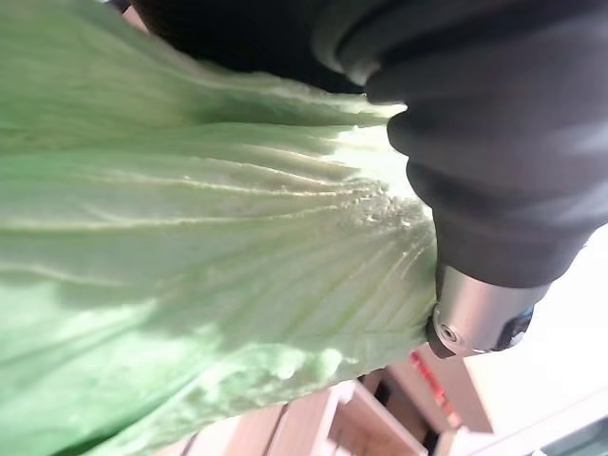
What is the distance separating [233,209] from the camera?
8.6 cm

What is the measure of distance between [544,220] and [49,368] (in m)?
0.109

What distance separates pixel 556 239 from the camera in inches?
2.79

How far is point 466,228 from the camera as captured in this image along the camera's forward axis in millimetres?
78

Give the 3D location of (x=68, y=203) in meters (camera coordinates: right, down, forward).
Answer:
(-0.053, -0.009, 0.065)

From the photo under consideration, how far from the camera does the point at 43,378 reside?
2.36 inches

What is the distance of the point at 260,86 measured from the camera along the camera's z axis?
9.1cm

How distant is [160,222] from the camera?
0.247 feet

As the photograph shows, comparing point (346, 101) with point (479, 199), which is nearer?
point (479, 199)

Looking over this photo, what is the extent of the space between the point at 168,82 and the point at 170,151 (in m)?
0.020

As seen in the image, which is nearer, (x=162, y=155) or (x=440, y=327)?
(x=162, y=155)

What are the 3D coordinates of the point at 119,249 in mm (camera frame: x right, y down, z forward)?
(-45, 1, 70)

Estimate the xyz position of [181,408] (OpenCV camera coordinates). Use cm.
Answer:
(-3.2, 4.0, 7.3)

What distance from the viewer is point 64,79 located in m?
0.072

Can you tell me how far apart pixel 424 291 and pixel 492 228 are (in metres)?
0.050

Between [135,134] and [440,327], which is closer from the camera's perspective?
[135,134]

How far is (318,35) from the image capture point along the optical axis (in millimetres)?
63

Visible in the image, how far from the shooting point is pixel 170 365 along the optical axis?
73mm

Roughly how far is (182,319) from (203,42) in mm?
101

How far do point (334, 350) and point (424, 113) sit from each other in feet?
0.236

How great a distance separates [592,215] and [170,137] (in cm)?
10.4
